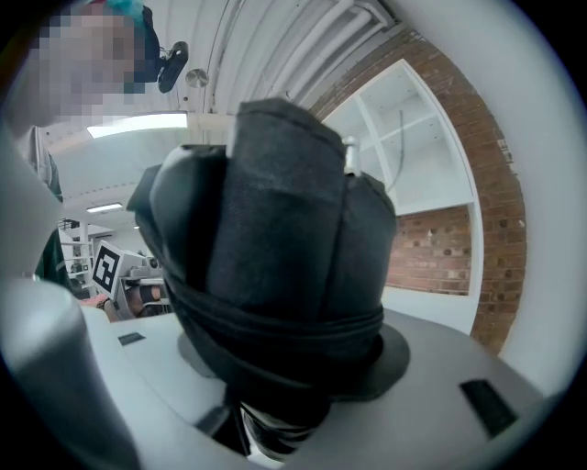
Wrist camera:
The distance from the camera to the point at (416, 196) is 556mm.
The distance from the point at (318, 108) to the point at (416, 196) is 1251mm.
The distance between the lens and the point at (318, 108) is 1121mm.
